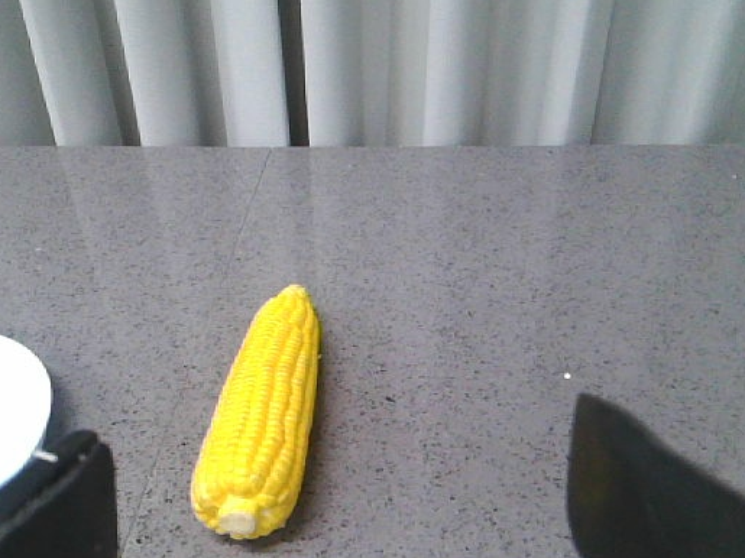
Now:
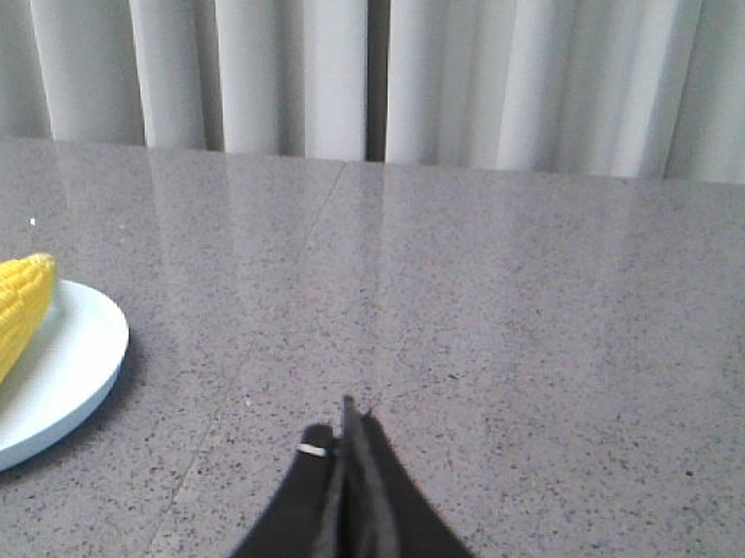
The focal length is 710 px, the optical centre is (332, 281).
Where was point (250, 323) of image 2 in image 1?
[182, 355]
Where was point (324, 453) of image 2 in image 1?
on the gripper
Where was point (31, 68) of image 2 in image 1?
out of view
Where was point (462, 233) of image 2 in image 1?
[392, 227]
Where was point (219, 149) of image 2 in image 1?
[135, 144]
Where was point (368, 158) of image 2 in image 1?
[293, 142]
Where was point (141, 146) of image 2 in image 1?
[51, 147]
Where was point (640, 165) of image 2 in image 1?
[566, 132]
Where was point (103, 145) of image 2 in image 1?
[11, 148]
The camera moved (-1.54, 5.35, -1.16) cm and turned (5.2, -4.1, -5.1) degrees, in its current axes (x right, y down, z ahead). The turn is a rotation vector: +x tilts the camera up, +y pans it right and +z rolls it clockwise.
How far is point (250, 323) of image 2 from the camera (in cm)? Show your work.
Same point in image 1: (182, 355)
Lens distortion: small
Corrected for the turn = (182, 355) rotated by (-5.2, 4.1, 5.1) degrees = (224, 408)
Shift in y = 408 - 323 = 85 px
Pixels from centre = 408 - 281 = 127 px
Depth = (focal length · move down - pixels from centre · move ahead) / shift = (710 · 5.35 - 127 · (-1.16)) / 85 = (3798.5 - (-147.32)) / 85 = 3945.82 / 85 = 46.4 cm
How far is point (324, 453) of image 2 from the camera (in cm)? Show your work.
Same point in image 1: it moves with the camera, so can't triangulate
Estimated depth ≈ 9.9 cm
